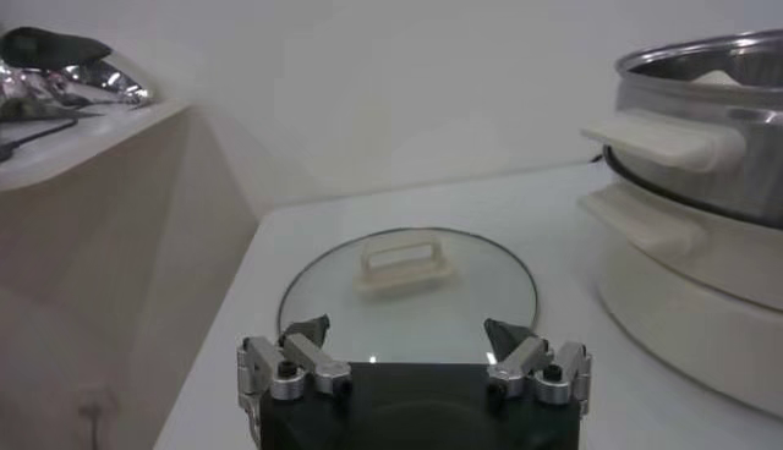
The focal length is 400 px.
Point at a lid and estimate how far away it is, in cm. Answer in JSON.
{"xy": [406, 286], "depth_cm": 46.0}
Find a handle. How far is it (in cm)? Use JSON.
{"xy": [691, 146], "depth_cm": 21.9}
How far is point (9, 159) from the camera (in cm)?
34.4
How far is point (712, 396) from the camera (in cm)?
30.1
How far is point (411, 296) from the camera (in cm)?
44.5
